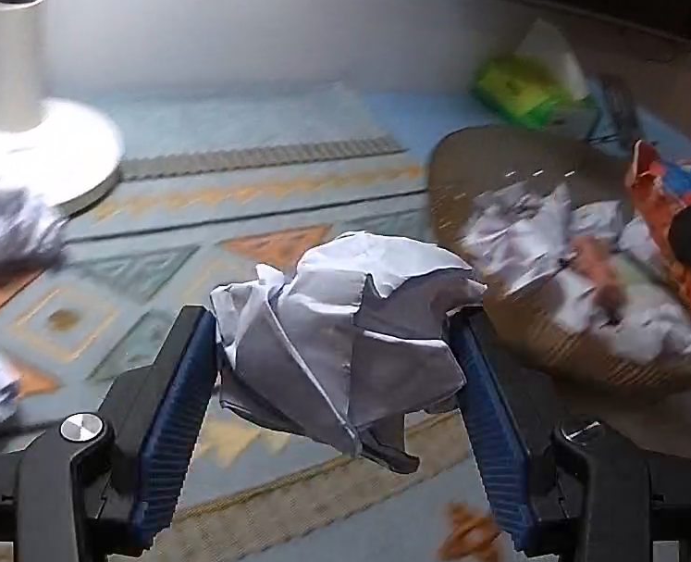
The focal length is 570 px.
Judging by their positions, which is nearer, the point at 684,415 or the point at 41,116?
the point at 684,415

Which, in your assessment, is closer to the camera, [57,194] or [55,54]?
[57,194]

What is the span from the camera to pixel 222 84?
513 millimetres

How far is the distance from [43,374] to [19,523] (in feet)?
0.74

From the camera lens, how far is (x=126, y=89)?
0.46 metres

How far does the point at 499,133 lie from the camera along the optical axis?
1.396 ft

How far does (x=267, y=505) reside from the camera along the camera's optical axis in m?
0.24

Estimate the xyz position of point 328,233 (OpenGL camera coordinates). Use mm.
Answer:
(-12, 33, -402)

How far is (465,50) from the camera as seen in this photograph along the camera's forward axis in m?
0.64

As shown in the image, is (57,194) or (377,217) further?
(377,217)

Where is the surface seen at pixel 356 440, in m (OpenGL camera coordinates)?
(0.002, -0.031, -0.109)

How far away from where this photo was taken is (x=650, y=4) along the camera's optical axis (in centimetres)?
59.3

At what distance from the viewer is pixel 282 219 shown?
0.40 meters

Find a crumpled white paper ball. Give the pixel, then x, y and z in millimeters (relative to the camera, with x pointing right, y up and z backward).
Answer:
[345,343], at (0, -12, -107)

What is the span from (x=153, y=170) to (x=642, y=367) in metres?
0.35

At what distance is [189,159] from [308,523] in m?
0.29

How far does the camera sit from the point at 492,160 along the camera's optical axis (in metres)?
0.41

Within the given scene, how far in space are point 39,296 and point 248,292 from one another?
23.1 centimetres
